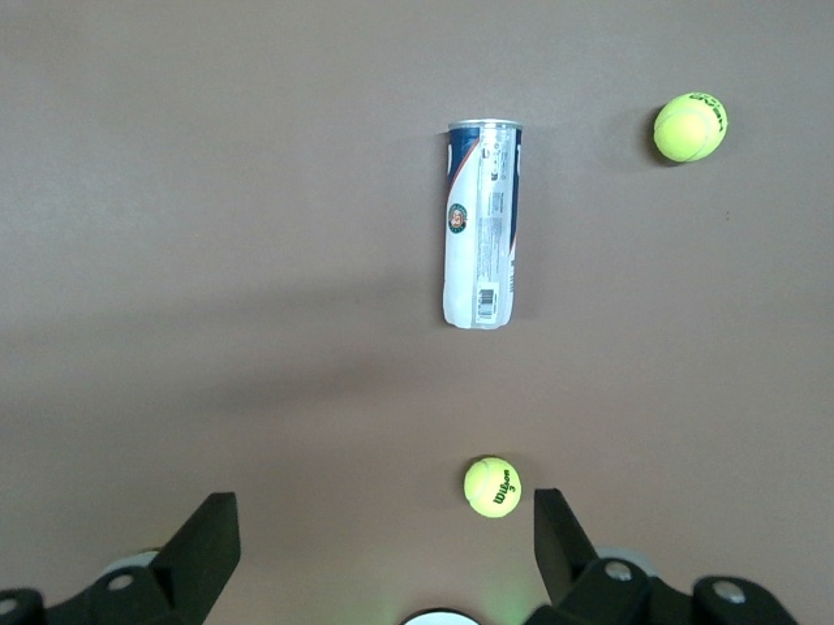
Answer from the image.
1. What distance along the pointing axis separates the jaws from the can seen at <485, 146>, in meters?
0.347 meters more.
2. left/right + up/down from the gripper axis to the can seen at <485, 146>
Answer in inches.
The gripper should go 3.0 inches to the right and 7.2 inches up.
